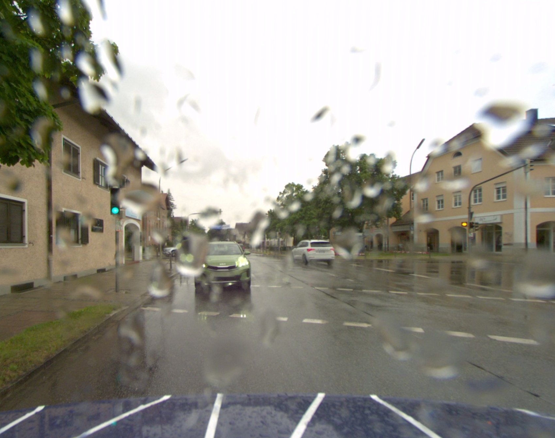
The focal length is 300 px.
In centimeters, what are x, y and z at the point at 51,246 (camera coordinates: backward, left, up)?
(-867, 754, -88)

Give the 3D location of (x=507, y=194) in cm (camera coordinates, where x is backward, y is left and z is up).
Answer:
(-3086, -1944, 190)

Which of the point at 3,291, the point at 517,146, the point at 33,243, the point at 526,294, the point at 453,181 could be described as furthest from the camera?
the point at 453,181

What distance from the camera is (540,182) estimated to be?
97.9 feet

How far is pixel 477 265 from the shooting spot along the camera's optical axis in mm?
33191

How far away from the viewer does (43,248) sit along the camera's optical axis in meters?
8.34

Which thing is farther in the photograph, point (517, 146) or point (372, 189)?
point (372, 189)

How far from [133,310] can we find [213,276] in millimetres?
2533

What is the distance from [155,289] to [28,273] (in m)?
3.89

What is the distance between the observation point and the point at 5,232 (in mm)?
6796

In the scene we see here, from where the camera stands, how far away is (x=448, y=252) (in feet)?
119

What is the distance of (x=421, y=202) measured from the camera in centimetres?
4082

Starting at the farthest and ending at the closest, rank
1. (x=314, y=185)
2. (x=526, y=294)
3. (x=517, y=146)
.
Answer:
(x=314, y=185) → (x=517, y=146) → (x=526, y=294)

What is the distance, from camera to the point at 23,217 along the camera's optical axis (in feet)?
24.7

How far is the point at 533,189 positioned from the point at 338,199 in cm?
1532

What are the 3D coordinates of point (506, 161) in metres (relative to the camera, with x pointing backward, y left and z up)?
(-31.22, -19.43, 4.85)

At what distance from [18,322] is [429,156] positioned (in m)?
41.9

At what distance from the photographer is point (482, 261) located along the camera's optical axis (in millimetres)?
33049

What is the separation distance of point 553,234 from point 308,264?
80.9 feet

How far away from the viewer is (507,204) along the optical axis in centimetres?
3085

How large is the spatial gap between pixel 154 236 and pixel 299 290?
178ft

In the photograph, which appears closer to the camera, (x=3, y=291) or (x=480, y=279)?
(x=3, y=291)

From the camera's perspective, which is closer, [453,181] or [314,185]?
[453,181]
